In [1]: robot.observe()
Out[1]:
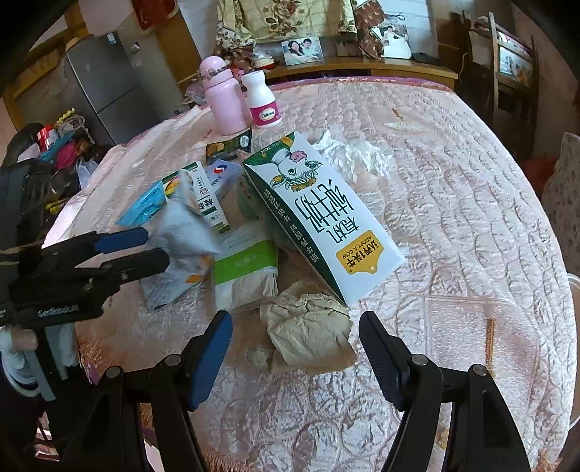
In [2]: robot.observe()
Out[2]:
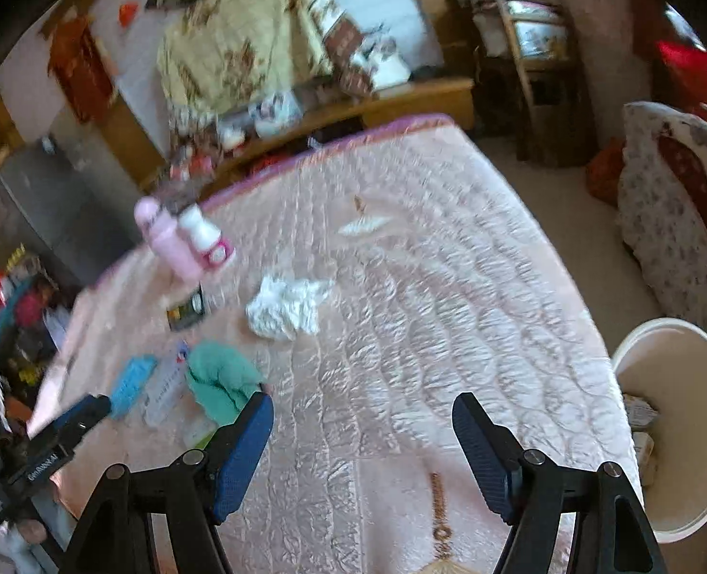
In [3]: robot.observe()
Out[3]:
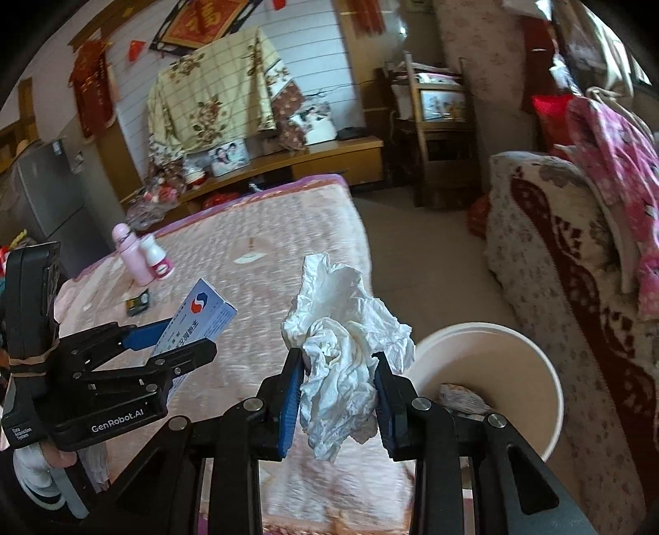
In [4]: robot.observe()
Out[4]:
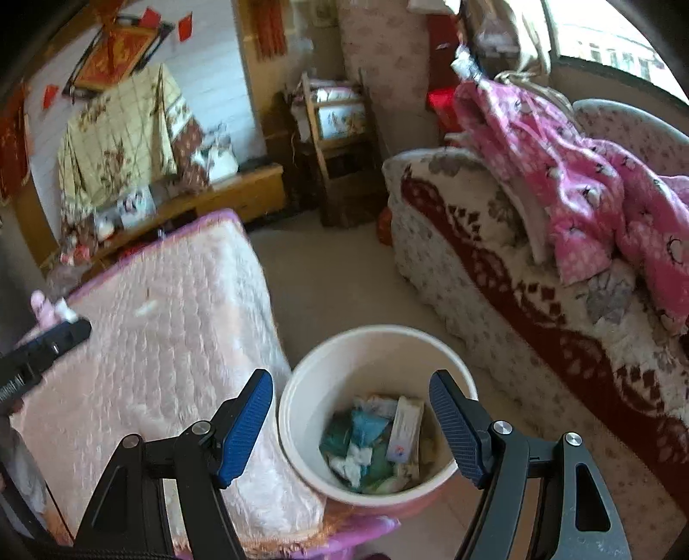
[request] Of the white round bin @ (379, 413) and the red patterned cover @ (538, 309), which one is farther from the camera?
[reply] white round bin
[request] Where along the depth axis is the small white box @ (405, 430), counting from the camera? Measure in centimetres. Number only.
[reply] 43.6
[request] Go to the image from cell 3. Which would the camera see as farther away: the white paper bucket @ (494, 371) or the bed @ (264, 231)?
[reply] bed
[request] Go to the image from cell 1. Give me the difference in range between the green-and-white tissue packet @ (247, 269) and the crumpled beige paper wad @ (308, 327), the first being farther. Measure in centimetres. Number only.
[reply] 5.7
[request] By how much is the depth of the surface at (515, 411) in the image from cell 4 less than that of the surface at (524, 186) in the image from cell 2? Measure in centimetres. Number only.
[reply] 43.7
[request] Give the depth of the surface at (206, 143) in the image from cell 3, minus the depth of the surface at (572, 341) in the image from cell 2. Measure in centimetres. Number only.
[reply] 115.9
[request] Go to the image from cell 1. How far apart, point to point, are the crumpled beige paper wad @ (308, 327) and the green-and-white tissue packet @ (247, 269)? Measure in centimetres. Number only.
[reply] 7.5
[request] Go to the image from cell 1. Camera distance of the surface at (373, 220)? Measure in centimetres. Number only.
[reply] 12.7
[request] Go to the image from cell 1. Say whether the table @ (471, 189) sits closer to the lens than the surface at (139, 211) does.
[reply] yes
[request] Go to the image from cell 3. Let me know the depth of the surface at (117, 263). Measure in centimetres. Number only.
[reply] 67.6
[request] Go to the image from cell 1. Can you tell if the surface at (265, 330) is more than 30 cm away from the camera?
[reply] no
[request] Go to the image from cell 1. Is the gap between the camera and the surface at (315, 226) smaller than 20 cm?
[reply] yes
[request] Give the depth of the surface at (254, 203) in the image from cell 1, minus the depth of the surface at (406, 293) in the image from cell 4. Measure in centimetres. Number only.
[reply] -84.1
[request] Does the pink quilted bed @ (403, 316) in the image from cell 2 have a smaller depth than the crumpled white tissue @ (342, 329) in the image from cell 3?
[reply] no
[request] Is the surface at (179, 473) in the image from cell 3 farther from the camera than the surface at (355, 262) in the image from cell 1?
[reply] no
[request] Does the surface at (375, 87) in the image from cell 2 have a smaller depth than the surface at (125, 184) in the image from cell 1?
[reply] no
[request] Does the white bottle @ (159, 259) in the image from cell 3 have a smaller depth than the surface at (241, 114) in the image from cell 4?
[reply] yes
